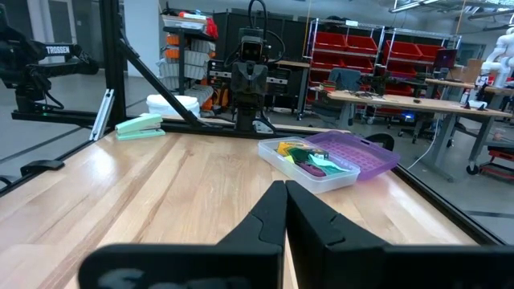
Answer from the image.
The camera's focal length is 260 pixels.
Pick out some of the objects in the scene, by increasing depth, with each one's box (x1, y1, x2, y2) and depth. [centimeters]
wooden workbench: [0, 133, 474, 288], 45.7 cm
white plastic tub: [259, 137, 360, 194], 59.9 cm
purple plastic lid: [305, 130, 400, 181], 61.3 cm
white plastic tub: [146, 95, 200, 117], 220.8 cm
wooden workbench: [328, 91, 512, 117], 254.5 cm
office chair: [312, 68, 361, 129], 333.7 cm
red storage bin: [386, 83, 413, 96], 374.3 cm
black monitor: [434, 49, 458, 68], 378.5 cm
metal shelving rack: [304, 18, 385, 75], 413.7 cm
red storage bin: [416, 44, 444, 62], 416.2 cm
red storage bin: [315, 32, 348, 51], 417.4 cm
red storage bin: [384, 40, 422, 60], 417.6 cm
red storage bin: [346, 35, 377, 55], 417.7 cm
red storage bin: [387, 62, 417, 78], 420.6 cm
red storage bin: [342, 57, 373, 73], 428.5 cm
red storage bin: [311, 54, 345, 69], 429.1 cm

